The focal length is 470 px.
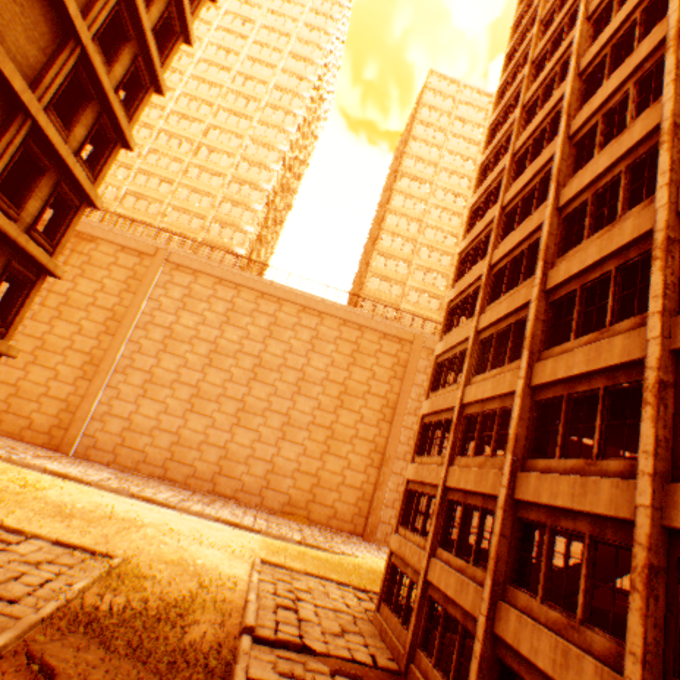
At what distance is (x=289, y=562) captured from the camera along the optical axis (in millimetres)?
27132

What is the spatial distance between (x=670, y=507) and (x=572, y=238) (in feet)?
27.9

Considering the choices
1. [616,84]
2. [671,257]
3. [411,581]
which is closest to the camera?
[671,257]

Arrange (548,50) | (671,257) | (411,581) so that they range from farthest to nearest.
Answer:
(548,50), (411,581), (671,257)

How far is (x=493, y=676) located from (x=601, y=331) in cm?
830

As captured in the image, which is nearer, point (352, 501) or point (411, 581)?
point (411, 581)

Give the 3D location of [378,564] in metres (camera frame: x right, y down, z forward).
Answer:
(2.50, 13.62, 30.06)

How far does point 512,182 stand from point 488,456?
12.6 m

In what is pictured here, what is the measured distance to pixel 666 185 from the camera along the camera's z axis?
929 cm

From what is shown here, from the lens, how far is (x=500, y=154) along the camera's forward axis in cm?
2553

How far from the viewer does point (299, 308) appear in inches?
1731

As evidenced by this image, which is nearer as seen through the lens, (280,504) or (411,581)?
(411,581)

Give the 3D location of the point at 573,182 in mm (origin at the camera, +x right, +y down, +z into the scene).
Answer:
(7370, -4984, 13931)

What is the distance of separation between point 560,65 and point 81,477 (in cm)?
3341

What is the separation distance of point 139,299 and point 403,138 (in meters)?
48.9

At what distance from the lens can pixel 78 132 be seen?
16.0m

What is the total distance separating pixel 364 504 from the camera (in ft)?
134

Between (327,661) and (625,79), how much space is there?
19.6 m

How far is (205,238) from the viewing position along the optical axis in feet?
177

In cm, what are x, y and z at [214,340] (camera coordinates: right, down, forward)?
(-1091, -16, 4226)

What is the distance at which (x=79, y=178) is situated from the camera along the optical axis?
16415 millimetres

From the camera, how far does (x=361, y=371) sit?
143ft

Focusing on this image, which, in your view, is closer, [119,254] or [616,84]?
[616,84]
